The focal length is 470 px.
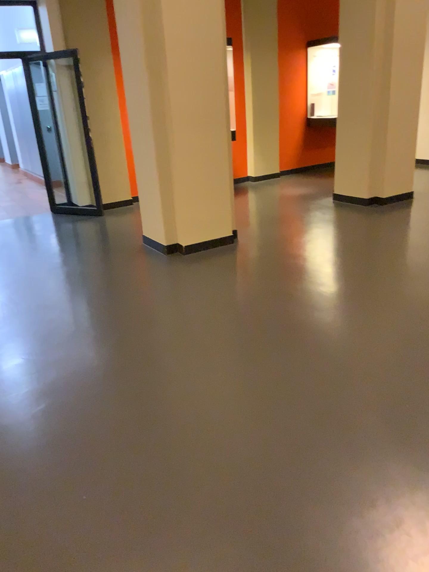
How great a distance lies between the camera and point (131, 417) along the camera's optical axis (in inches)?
88.0

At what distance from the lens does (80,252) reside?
4.73 m

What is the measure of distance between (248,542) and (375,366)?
4.14ft

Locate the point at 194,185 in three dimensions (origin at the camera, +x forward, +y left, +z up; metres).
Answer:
(4.36, 0.18, 0.87)

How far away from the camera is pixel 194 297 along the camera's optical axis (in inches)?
139

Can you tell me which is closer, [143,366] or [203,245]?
[143,366]

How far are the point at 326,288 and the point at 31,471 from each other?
7.67ft

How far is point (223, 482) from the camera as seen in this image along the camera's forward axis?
182cm

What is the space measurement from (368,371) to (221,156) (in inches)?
105

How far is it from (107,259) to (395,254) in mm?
2610

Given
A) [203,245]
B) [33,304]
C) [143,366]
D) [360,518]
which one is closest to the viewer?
[360,518]

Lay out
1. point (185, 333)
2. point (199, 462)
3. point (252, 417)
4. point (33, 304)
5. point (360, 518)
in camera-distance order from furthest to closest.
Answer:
1. point (33, 304)
2. point (185, 333)
3. point (252, 417)
4. point (199, 462)
5. point (360, 518)

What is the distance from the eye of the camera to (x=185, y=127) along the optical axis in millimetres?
4176

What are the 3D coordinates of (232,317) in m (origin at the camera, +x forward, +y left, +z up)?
(3.16, -0.13, -0.25)

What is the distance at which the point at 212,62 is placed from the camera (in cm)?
411

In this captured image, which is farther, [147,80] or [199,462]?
[147,80]

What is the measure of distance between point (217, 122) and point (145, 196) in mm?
964

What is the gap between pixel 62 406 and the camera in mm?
2352

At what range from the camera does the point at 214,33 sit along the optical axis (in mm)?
4078

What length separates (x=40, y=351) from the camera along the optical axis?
291cm

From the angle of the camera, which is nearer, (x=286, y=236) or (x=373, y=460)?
(x=373, y=460)

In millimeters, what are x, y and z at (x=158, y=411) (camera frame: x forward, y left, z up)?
(2270, 263, -629)

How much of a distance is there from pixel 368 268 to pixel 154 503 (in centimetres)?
272
